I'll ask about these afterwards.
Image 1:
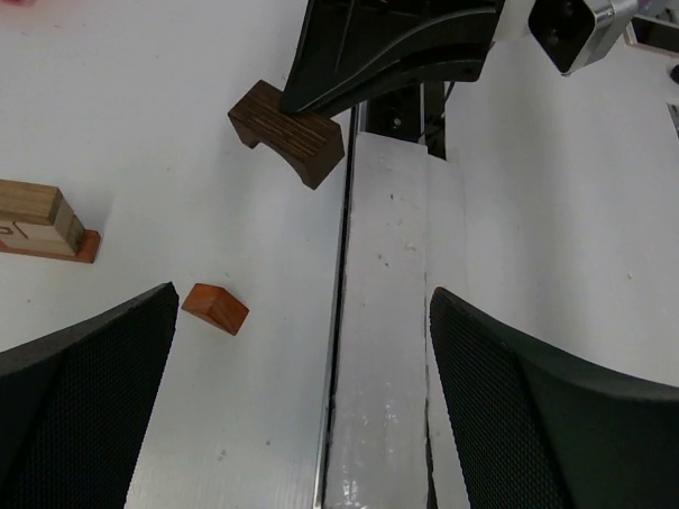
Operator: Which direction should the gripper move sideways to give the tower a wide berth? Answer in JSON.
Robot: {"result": "right"}
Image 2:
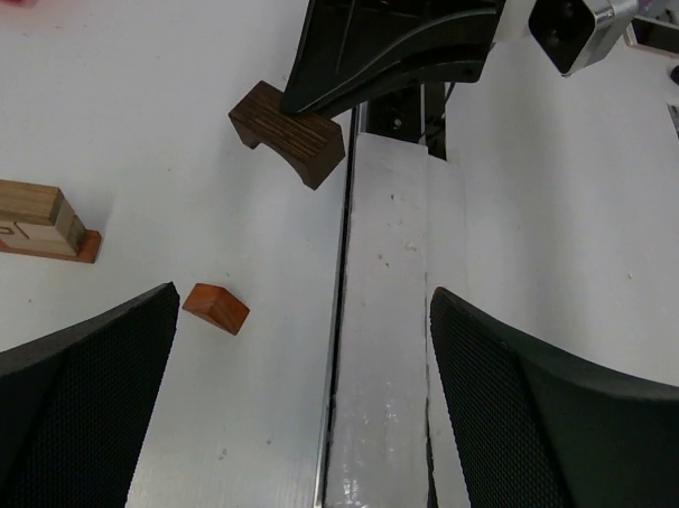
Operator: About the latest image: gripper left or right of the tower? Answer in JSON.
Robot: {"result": "right"}
